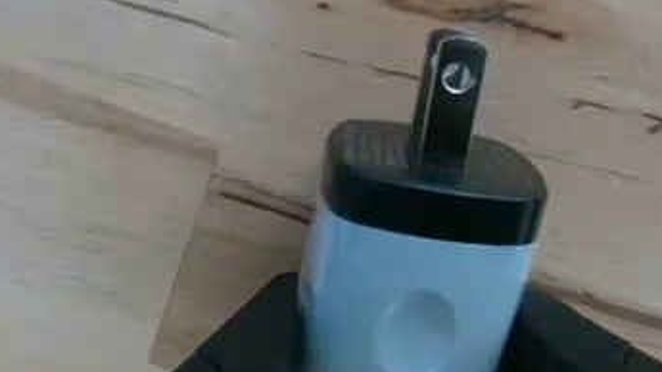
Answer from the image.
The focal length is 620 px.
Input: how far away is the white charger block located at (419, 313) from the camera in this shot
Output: ~7.8 centimeters
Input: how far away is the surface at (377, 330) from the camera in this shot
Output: ~8.0 centimeters
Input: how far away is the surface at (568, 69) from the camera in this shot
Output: ~10.2 centimeters
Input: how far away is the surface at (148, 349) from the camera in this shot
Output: ~11.8 centimeters
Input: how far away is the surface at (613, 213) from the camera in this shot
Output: ~10.8 centimeters
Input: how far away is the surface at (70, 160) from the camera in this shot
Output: ~11.0 centimeters
